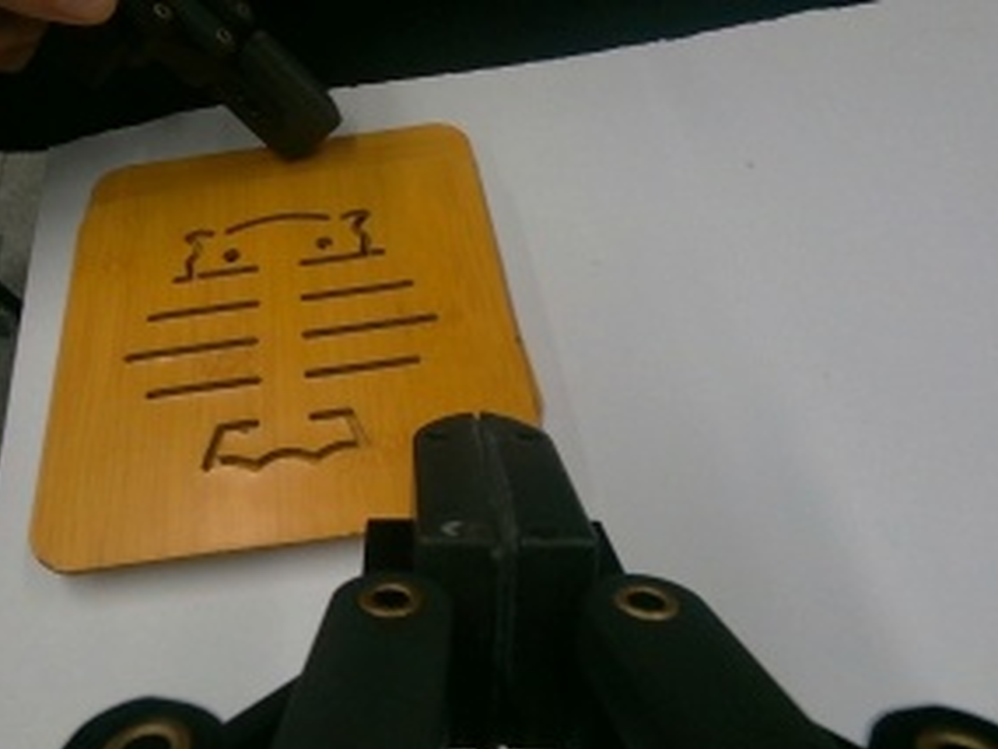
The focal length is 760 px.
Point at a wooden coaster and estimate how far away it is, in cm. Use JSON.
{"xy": [288, 313], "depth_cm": 24.0}
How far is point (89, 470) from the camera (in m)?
0.216
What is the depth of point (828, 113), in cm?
28.9
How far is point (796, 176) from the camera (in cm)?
27.2
